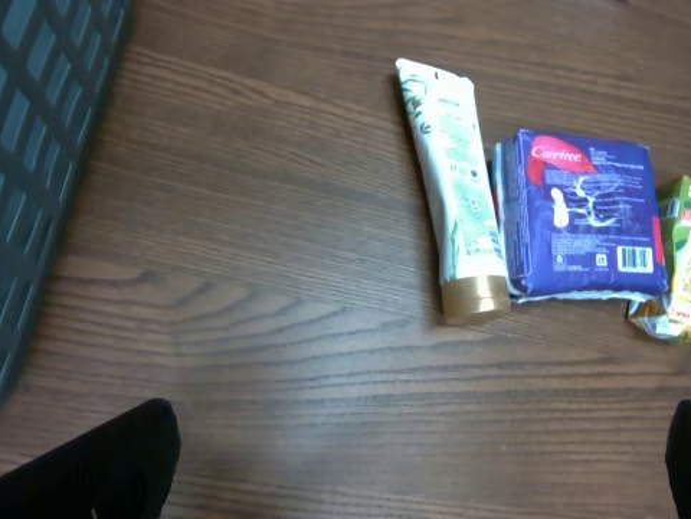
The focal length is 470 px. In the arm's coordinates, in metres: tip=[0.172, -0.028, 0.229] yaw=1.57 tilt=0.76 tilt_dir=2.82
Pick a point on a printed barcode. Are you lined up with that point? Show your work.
Printed barcode: at (635, 257)
Going straight down, the gripper lands at: (312, 394)
Gap right in the image ≈ 0.227 m
Gap up in the image ≈ 0.099 m
Image right, in the arm's axes = (cos(yaw), sin(yaw)) = (cos(1.57), sin(1.57)) = (0.001, 1.000)
Image up, in the arm's axes = (-sin(yaw), cos(yaw)) = (-1.000, 0.001)
Move = gap right × image right + gap up × image up = 0.227 × (0.001, 1.000) + 0.099 × (-1.000, 0.001) = (-0.099, 0.227) m
Target = tip + move = (0.172, -0.028) + (-0.099, 0.227) = (0.073, 0.199) m
Length of the move = √((-0.099)² + 0.227²) = 0.248 m
Lined up (within 0.02 m)? 0.248 ≥ 0.02, so no
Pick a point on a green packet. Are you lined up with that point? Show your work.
Green packet: at (674, 316)
Going straight down, the gripper lands at: (312, 394)
Gap right in the image ≈ 0.276 m
Gap up in the image ≈ 0.059 m
Image right, in the arm's axes = (cos(yaw), sin(yaw)) = (cos(1.57), sin(1.57)) = (0.001, 1.000)
Image up, in the arm's axes = (-sin(yaw), cos(yaw)) = (-1.000, 0.001)
Move = gap right × image right + gap up × image up = 0.276 × (0.001, 1.000) + 0.059 × (-1.000, 0.001) = (-0.059, 0.276) m
Target = tip + move = (0.172, -0.028) + (-0.059, 0.276) = (0.113, 0.248) m
Length of the move = √((-0.059)² + 0.276²) = 0.282 m
Lined up (within 0.02 m)? 0.282 ≥ 0.02, so no
